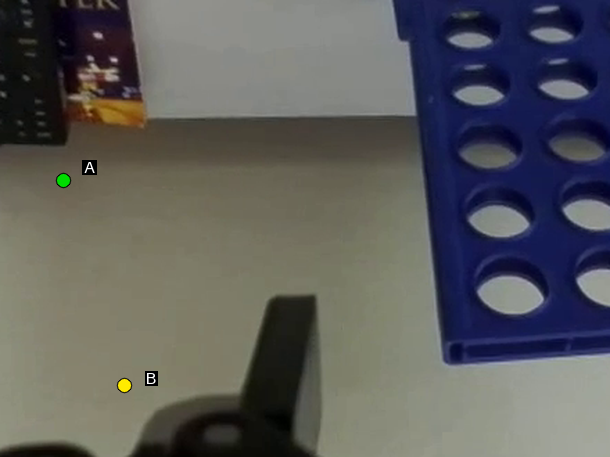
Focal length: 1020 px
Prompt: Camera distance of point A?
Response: approximately 25.0 in

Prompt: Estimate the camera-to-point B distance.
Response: approximately 21.8 in

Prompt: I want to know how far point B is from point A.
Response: approximately 5.8 in

